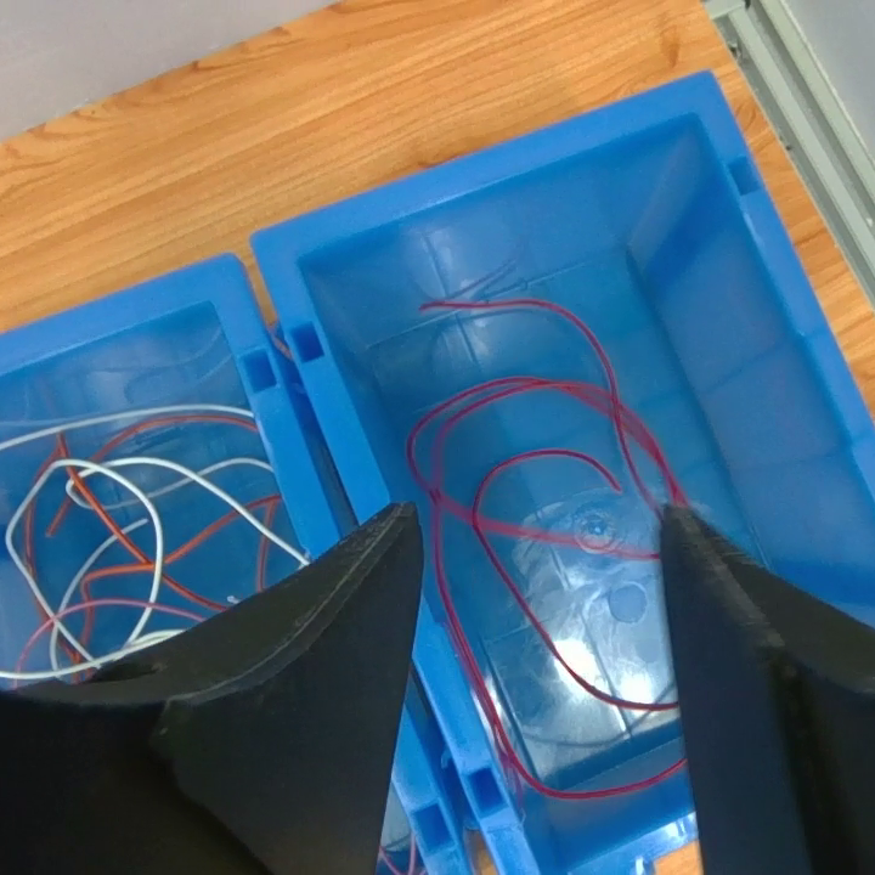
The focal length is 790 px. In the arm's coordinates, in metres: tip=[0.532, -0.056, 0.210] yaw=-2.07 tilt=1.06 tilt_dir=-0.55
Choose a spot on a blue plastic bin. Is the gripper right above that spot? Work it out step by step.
Blue plastic bin: pixel (608, 216)
Where the gripper would land: (512, 550)
Error right in the image ≈ 0.036 m
Error up in the image ≈ 0.126 m
Image right, in the arm's axes = (cos(yaw), sin(yaw)) = (cos(-2.07), sin(-2.07)) = (-0.479, -0.878)
Image up, in the arm's axes = (-sin(yaw), cos(yaw)) = (0.878, -0.479)
Move = error right × image right + error up × image up = 0.036 × (-0.479, -0.878) + 0.126 × (0.878, -0.479) = (0.093, -0.092) m
New position = tip + move = (0.532, -0.056) + (0.093, -0.092) = (0.625, -0.148) m
Length of the move = √(0.093² + (-0.092)²) = 0.131 m
Lined up (within 0.02 m)? 0.131 ≥ 0.02, so no
